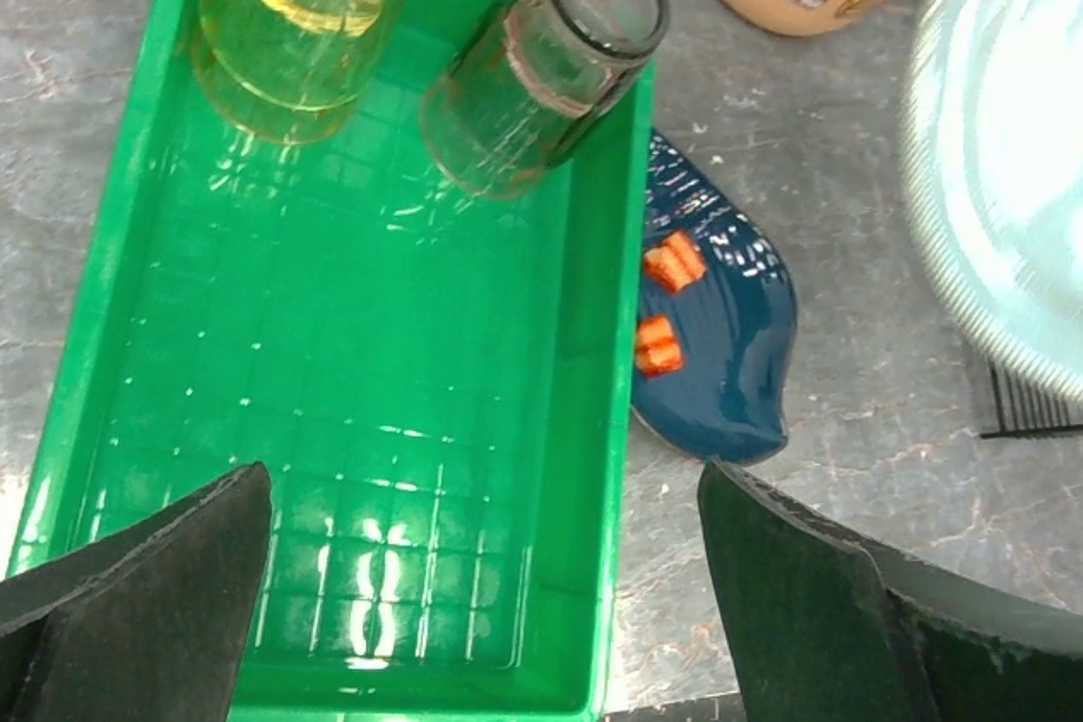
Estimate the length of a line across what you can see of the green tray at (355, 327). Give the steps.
Physical span ~ 24.3 cm
Edges: (71, 332), (629, 375)
Apparent span = sqrt((629 - 71)**2 + (375 - 332)**2) = 560 px
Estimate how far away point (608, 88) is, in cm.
33.0
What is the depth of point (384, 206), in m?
0.390
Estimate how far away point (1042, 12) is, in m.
0.234
